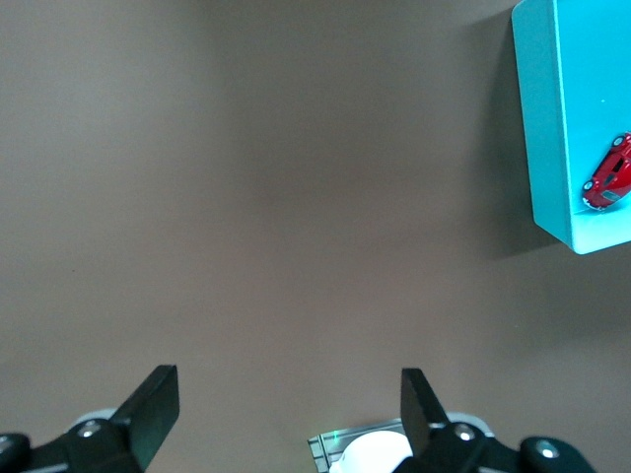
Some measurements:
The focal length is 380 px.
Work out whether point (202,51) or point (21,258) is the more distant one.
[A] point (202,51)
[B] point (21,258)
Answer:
B
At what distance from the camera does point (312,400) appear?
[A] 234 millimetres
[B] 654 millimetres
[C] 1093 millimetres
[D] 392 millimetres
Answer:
B
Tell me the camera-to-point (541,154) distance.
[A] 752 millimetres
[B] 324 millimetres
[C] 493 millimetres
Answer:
C
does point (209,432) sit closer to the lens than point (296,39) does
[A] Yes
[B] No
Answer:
B
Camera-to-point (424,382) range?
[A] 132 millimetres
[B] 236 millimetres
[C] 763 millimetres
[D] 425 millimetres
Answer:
A
